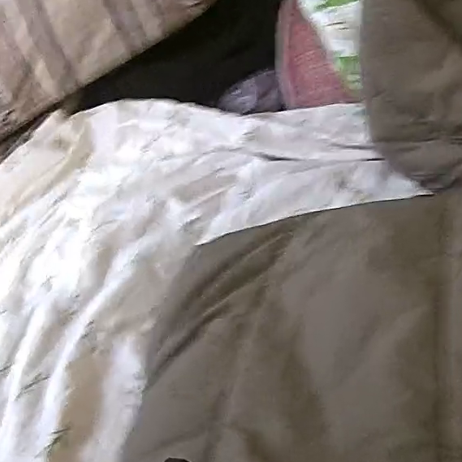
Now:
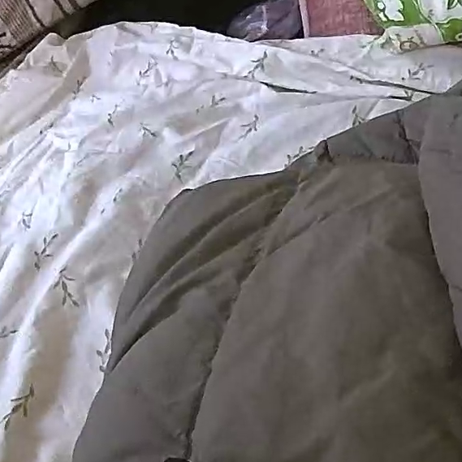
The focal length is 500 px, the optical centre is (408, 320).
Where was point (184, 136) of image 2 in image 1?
[189, 204]
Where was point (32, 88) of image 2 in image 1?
[42, 162]
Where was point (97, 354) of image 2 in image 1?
[128, 393]
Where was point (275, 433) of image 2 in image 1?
[292, 418]
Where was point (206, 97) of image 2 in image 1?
[206, 168]
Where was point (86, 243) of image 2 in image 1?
[108, 300]
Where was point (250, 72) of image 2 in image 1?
[243, 144]
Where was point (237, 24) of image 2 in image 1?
[228, 98]
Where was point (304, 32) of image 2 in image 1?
[287, 104]
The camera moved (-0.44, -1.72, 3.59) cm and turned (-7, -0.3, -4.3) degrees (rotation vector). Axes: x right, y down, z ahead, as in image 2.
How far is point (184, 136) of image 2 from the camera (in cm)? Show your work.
Match in image 1: (189, 204)
Lens distortion: too large to triangulate
Depth by eye ≈ 30.0 cm
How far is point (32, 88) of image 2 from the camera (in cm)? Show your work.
Match in image 1: (42, 162)
Lens distortion: too large to triangulate
Depth by eye ≈ 31.4 cm
